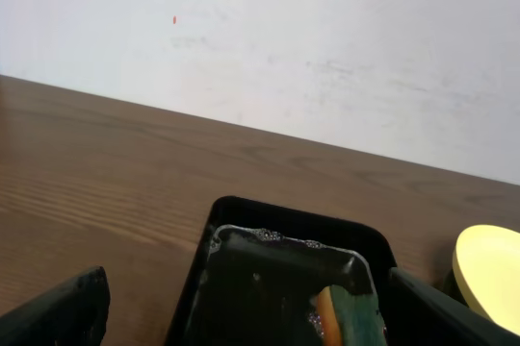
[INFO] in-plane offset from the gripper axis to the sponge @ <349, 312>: right: 3 inches, then down: 6 inches
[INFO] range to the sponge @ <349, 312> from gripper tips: 8 inches
